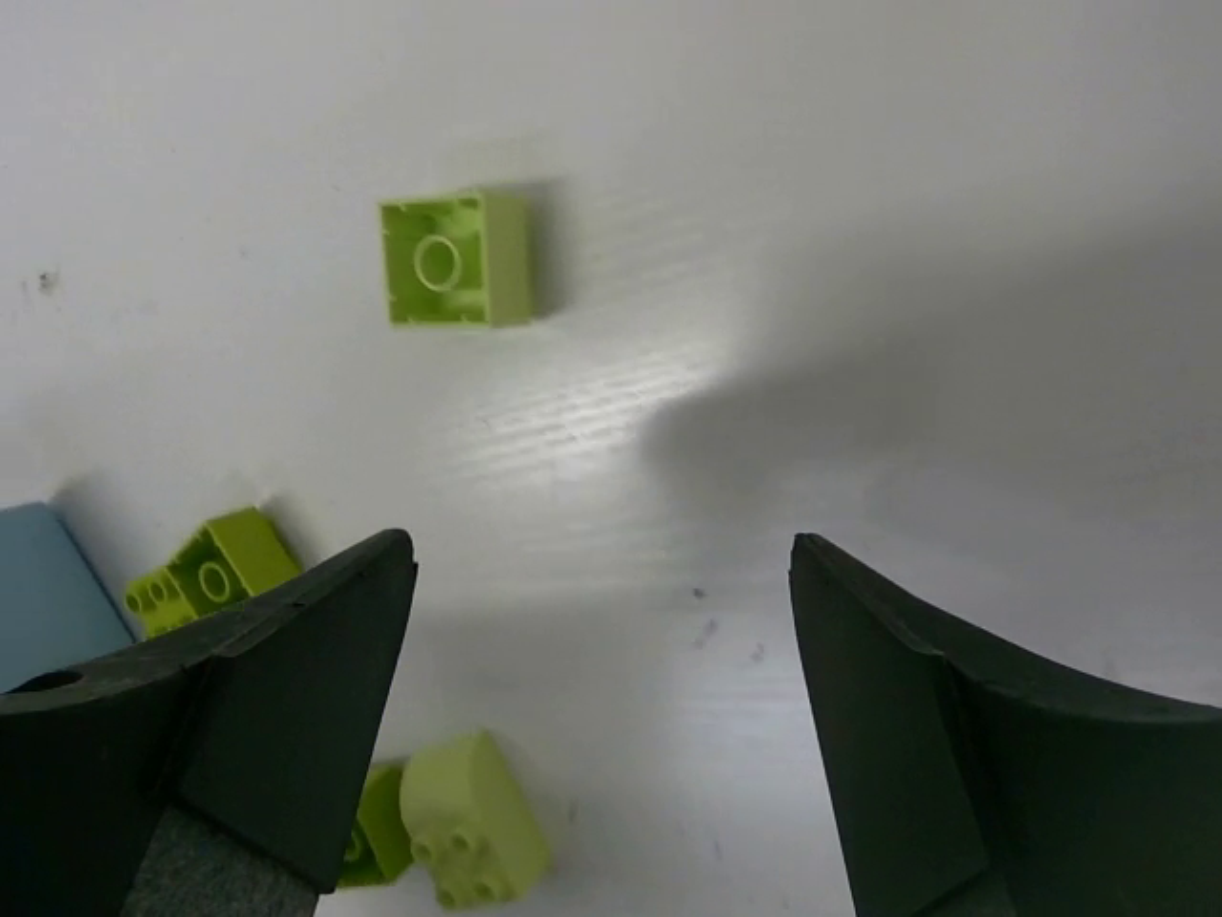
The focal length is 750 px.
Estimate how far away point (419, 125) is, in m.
0.201
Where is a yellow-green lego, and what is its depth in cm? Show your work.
Position in the image: (468, 820)
Opposite edges: (413, 851), (523, 799)
Size in pixels = √((523 - 413)² + (851 - 799)²) = 122 px
Real size ≈ 3.8 cm
Depth = focal length × real size / size in pixels = 750 × 3.8 / 122 = 23.4 cm
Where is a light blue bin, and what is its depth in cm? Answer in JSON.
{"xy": [62, 621], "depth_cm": 28.4}
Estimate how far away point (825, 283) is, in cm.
16.8
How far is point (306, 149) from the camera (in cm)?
21.8
